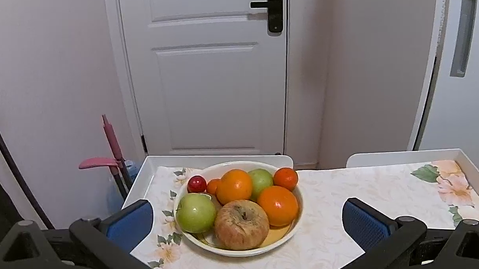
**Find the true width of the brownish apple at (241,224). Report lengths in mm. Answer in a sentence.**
From the image, the width of the brownish apple at (241,224) is estimated at 70 mm.

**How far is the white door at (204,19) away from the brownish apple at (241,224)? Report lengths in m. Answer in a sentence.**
distance from the white door at (204,19) to the brownish apple at (241,224) is roughly 1.071 m

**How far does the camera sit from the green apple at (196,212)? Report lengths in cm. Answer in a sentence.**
Along the camera's viewing axis, the green apple at (196,212) is 36.7 cm out.

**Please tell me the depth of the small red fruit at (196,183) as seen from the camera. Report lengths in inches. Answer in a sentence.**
The distance from the camera to the small red fruit at (196,183) is 17.7 in.

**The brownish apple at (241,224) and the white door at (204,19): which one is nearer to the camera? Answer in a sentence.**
Between the brownish apple at (241,224) and the white door at (204,19), the one closer to the camera is the brownish apple.

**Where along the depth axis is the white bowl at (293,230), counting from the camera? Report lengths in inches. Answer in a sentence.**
From where the picture was taken, the white bowl at (293,230) is about 14.9 in away.

